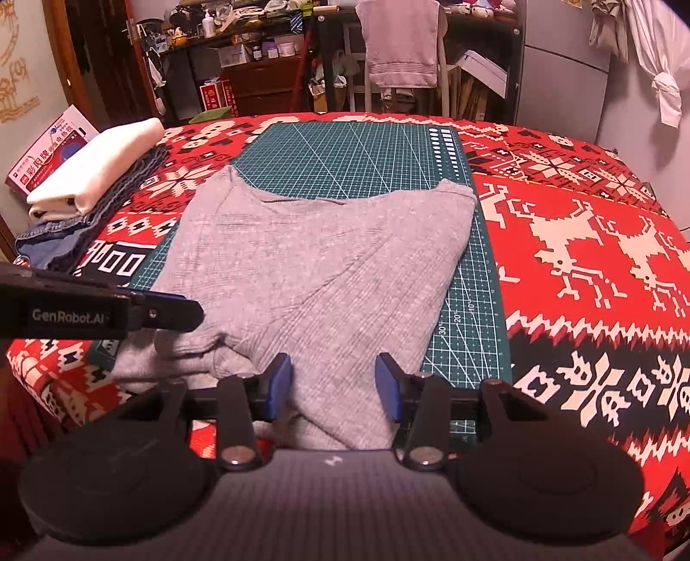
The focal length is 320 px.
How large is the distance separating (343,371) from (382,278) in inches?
2.42

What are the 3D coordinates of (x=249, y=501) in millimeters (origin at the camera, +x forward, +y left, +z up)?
(41, 13, -34)

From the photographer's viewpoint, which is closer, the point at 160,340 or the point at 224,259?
the point at 160,340

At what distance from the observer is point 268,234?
0.788 feet

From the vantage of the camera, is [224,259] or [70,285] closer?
[70,285]

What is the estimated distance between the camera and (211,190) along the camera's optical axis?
29.3cm

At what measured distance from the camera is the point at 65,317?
3.50 inches

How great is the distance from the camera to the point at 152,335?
7.18 inches

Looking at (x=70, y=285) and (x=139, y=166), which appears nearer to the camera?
(x=70, y=285)

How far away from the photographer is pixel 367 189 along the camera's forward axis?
0.308m

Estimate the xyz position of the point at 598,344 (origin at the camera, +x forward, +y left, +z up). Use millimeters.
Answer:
(162, -185, -42)

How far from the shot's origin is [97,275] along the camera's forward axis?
262 millimetres

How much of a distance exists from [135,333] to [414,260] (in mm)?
193

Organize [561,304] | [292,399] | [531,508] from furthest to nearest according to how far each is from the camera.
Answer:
[561,304] → [292,399] → [531,508]

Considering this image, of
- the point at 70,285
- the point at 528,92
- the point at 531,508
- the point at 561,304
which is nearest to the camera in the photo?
the point at 531,508

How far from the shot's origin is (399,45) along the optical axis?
35.19 inches

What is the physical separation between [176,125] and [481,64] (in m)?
2.015

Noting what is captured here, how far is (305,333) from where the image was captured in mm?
172

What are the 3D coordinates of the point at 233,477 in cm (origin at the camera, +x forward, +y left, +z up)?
(4.6, 1.7, -3.4)

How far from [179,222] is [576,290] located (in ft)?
1.209

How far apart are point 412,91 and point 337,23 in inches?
22.84

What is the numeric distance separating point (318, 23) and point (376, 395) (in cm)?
161.5

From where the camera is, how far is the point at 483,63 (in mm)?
1121
